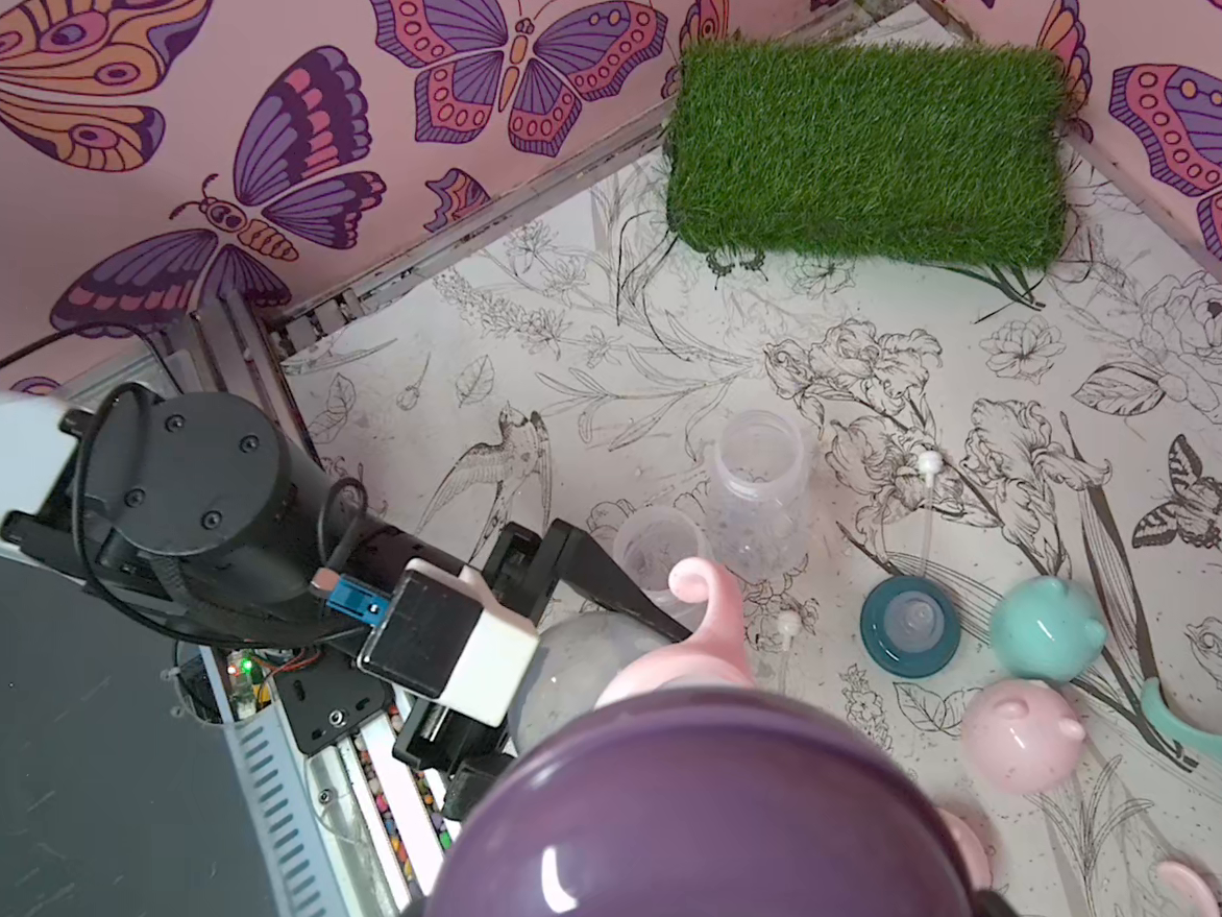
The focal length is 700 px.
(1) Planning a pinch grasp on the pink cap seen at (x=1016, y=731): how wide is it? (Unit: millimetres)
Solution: I'd estimate 70 millimetres.
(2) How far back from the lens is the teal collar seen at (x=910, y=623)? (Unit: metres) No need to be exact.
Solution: Looks like 0.48 metres.
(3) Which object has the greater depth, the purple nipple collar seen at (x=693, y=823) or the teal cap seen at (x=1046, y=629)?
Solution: The teal cap is farther.
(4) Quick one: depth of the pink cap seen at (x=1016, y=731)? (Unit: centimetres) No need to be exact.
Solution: 43 centimetres.
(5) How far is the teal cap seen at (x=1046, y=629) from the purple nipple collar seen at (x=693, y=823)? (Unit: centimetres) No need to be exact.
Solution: About 45 centimetres, straight-line.
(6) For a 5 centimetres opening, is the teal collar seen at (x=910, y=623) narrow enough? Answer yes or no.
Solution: No.
